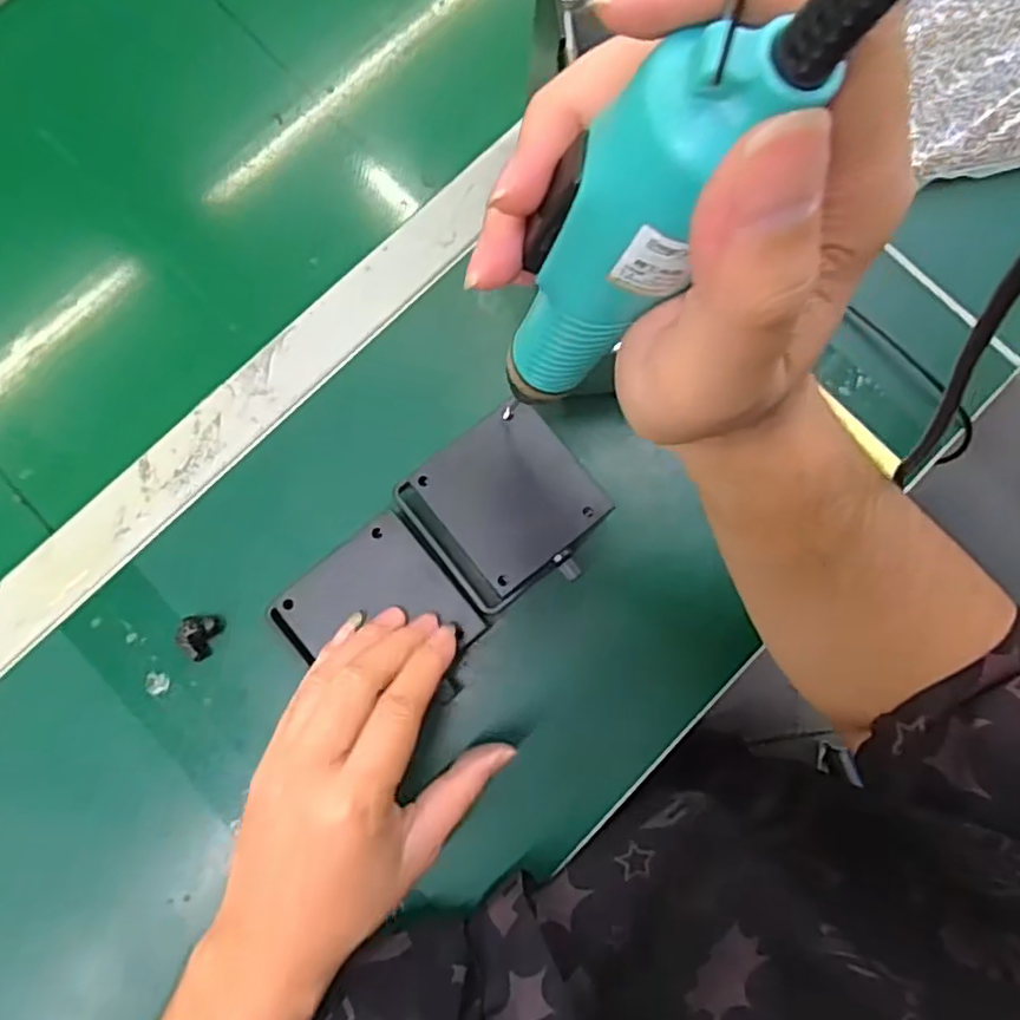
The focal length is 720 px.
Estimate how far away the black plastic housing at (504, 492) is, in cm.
40.6
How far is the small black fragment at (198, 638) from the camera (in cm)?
40.3
